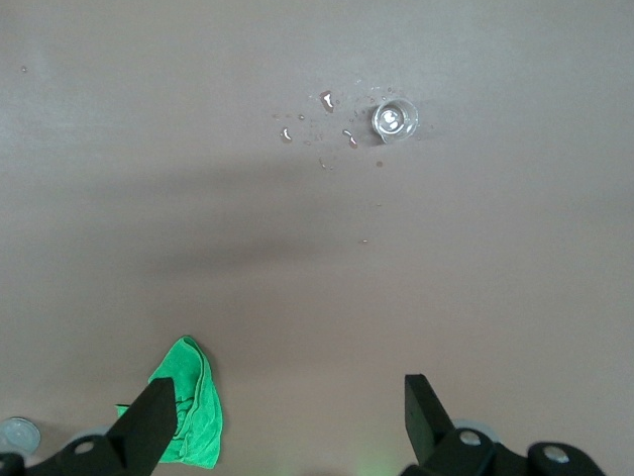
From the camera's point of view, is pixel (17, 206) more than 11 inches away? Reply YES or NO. YES
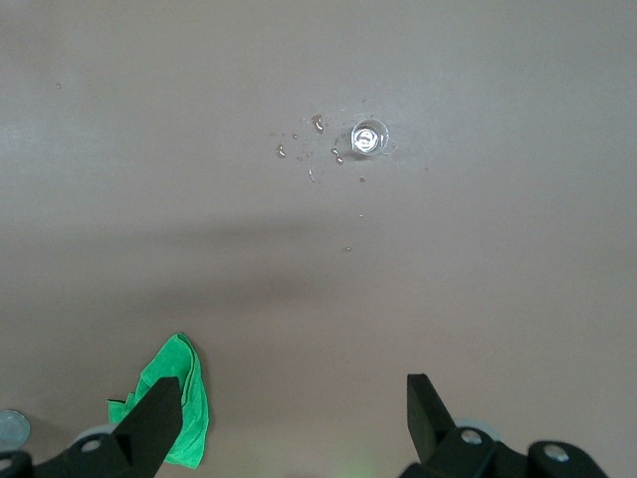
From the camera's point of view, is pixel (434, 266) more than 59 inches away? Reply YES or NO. NO
